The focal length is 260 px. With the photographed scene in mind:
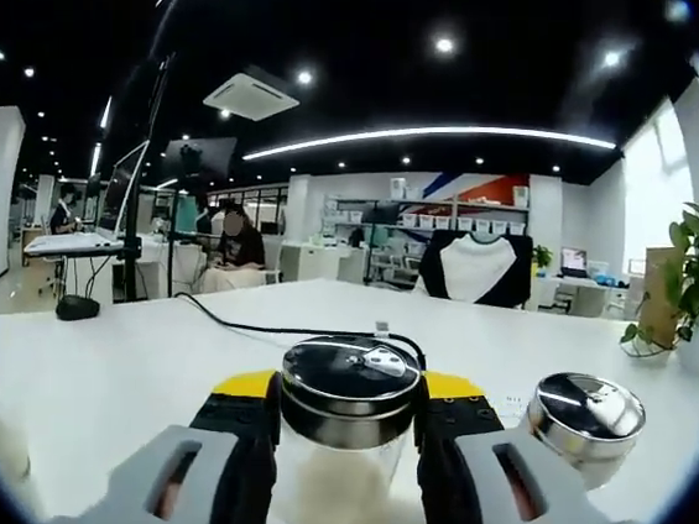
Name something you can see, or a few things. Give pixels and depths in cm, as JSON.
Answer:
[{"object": "seasoning bottle", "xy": [347, 449], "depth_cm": 8.1}]

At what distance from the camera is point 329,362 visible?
0.101 m

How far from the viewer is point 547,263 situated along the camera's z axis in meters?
2.264

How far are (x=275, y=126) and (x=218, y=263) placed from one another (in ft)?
10.029

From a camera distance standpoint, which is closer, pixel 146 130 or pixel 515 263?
pixel 146 130

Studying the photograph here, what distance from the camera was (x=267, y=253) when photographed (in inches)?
89.34

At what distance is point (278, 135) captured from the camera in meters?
4.306

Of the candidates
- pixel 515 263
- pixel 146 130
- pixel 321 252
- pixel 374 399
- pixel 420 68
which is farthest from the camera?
pixel 321 252

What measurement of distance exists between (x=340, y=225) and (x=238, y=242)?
3.560 m

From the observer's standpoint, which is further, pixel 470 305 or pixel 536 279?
pixel 536 279

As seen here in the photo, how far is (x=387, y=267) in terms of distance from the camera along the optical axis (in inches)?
179.87

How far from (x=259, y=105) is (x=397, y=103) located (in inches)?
72.45

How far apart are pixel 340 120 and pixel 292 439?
4.285 m

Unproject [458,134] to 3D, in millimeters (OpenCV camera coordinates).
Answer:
(1825, -2131, 3724)

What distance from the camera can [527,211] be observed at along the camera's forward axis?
12.343 feet

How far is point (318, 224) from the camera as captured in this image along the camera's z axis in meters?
5.516

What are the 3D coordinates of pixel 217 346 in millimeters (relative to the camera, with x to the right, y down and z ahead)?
(-188, 122, 325)

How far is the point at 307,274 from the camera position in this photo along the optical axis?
10.849 feet
